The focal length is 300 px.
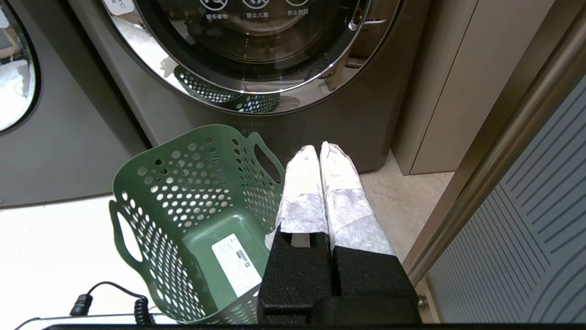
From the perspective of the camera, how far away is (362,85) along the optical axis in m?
0.646

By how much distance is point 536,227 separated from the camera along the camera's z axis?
1.006ft

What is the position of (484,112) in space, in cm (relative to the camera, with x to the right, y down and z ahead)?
(46.7, -12.4, 70.7)

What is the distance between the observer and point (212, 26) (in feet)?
1.740

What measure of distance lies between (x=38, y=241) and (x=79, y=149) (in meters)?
0.306

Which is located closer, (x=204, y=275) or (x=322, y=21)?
(x=322, y=21)

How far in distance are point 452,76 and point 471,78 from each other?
0.046 metres

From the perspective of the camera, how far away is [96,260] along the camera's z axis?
776mm

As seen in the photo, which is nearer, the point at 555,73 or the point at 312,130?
the point at 555,73

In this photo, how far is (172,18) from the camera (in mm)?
514

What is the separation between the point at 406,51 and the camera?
0.597 m

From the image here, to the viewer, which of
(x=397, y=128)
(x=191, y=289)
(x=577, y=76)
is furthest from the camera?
(x=397, y=128)

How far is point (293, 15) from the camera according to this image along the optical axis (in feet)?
1.719

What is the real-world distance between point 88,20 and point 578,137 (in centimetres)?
70.6

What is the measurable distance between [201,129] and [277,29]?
0.258 metres

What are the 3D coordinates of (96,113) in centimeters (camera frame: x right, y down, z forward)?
(-44.9, -11.6, 68.9)

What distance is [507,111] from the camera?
0.315m

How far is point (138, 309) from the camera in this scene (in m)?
0.614

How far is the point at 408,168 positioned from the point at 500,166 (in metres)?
0.524

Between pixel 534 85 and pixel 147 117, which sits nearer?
pixel 534 85

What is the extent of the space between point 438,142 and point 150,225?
72.4cm

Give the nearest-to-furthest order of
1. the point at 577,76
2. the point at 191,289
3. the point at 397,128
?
the point at 577,76
the point at 191,289
the point at 397,128

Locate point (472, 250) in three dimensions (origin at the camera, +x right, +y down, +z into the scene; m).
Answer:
(0.263, 0.124, 0.424)
